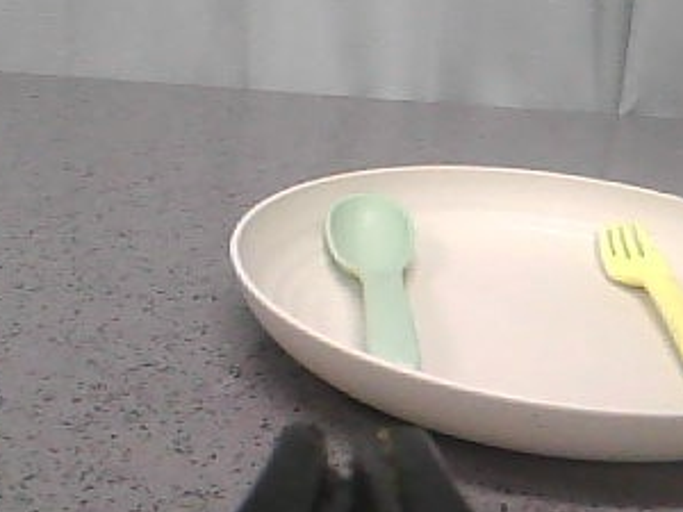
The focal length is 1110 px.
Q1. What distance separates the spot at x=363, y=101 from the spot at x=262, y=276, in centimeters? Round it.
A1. A string stretched from the spot at x=363, y=101 to the spot at x=262, y=276 would measure 38 cm.

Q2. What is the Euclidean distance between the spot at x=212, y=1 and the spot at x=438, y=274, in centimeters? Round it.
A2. The real-world distance between the spot at x=212, y=1 and the spot at x=438, y=274 is approximately 38 cm.

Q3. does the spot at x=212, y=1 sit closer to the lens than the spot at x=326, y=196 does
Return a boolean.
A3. False

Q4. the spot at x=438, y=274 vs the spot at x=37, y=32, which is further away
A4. Comparing the spot at x=37, y=32 and the spot at x=438, y=274, the more distant object is the spot at x=37, y=32.

